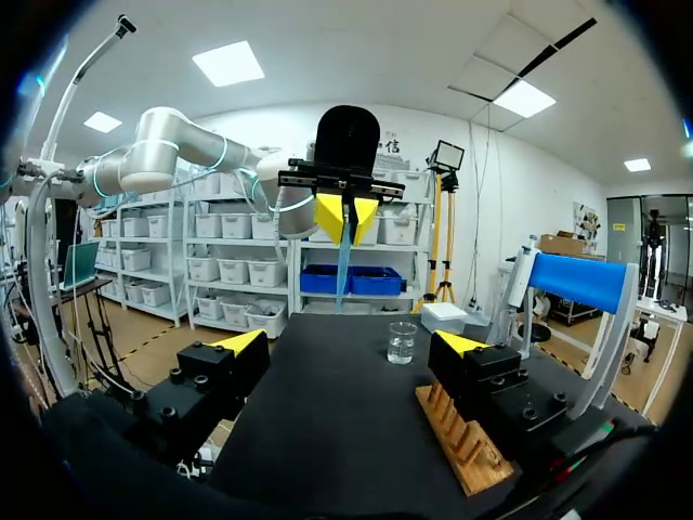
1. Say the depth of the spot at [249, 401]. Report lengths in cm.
30.3cm
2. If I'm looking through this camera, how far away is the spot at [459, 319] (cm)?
59.4cm
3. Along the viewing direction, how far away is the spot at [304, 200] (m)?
0.399m
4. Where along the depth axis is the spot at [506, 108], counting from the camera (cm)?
181.0cm
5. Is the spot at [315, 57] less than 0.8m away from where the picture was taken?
No
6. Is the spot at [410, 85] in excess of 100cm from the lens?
Yes
